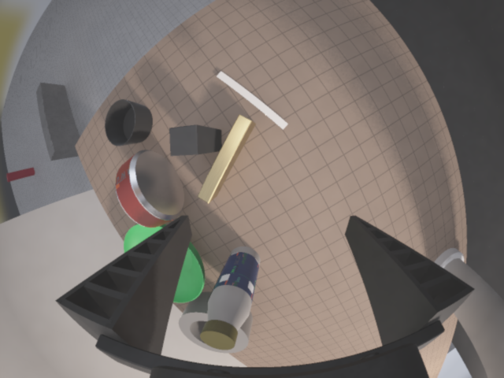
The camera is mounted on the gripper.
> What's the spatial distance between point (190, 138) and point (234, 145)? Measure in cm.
4.9
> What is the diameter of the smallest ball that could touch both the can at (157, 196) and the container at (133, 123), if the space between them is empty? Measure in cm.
2.4
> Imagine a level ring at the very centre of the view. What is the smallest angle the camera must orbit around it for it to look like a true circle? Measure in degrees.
16
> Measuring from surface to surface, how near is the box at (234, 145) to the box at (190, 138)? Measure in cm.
0.5
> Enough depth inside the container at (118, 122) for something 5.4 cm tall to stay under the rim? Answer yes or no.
no
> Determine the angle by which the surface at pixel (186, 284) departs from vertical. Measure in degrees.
52
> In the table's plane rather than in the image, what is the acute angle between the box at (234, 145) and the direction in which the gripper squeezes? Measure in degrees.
61
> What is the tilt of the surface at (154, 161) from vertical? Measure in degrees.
0
